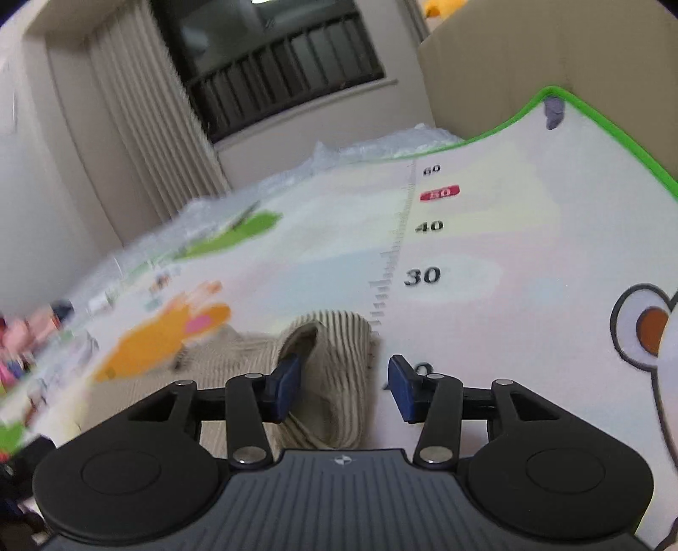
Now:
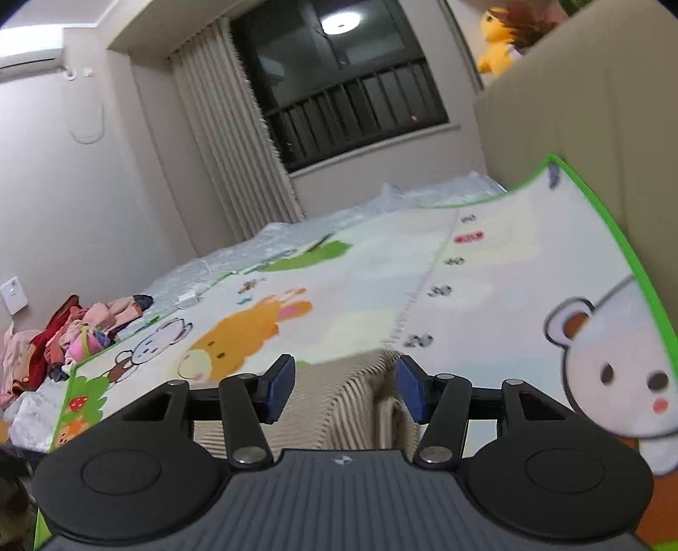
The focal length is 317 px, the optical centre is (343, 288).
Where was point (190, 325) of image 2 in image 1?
[94, 343]
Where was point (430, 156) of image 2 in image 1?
[365, 114]
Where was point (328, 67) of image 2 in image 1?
[253, 30]
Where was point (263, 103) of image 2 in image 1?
[183, 72]
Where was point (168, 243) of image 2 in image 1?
[90, 237]
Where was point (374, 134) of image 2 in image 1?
[303, 95]
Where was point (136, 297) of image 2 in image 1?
[53, 304]
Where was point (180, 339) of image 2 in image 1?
[83, 363]
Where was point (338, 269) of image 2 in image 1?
[265, 249]
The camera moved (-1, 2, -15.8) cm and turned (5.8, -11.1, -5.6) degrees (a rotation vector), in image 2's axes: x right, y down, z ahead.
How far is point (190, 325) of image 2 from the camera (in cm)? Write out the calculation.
In image 1: (94, 343)
Lens distortion: too large to triangulate
Estimated depth ~ 63.6 cm
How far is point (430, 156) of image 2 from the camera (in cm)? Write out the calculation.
In image 1: (365, 114)
Lens distortion: too large to triangulate
Estimated depth ~ 189.4 cm
